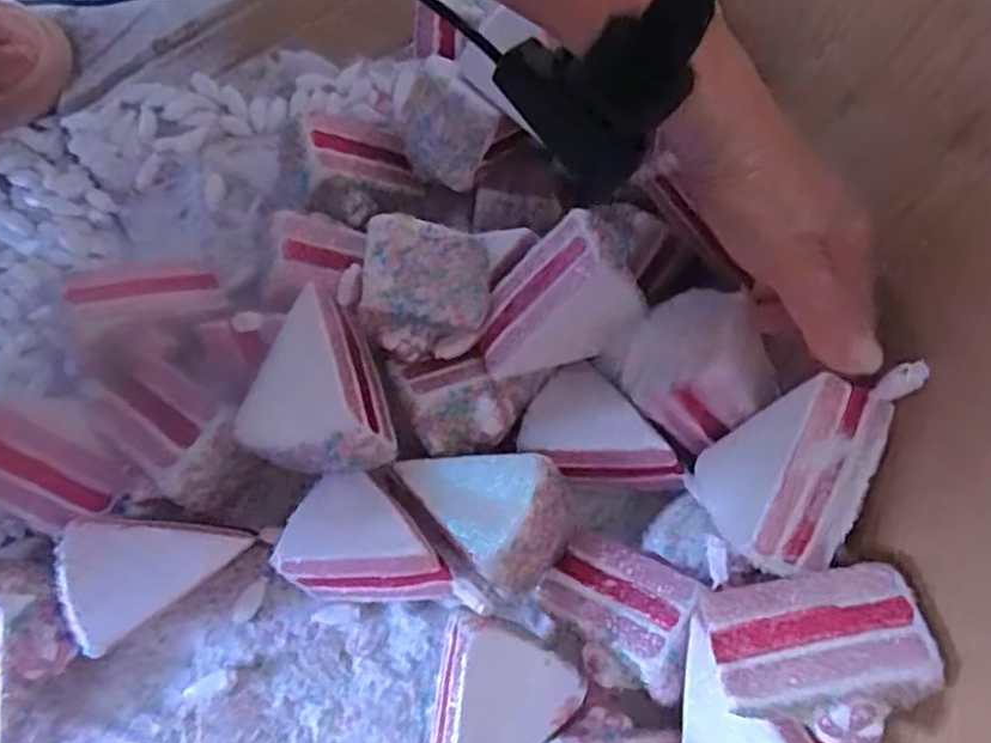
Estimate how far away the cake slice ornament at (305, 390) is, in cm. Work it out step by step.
Endpoints: (313, 283), (313, 475)
True span ≈ 9.7 cm
Span in pixels = 475 - 283 = 192 px
Focal length ≈ 760 px
Distance from the camera = focal length × true span / span in pixels = 760 × 9.7 / 192 = 38.4 cm
